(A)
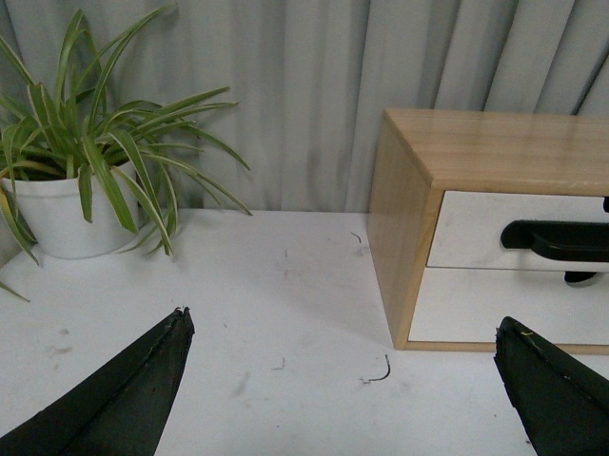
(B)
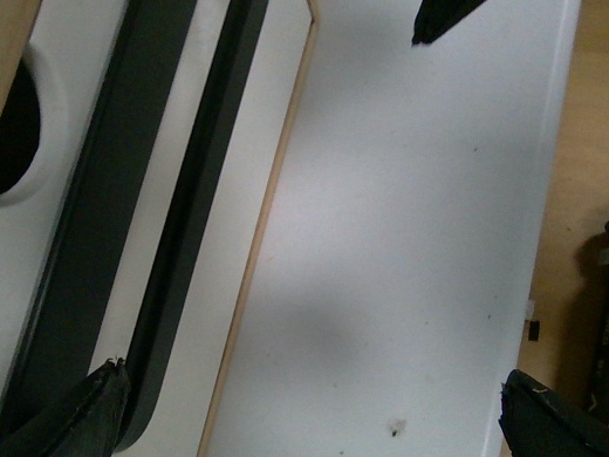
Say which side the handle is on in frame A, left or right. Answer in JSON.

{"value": "right"}

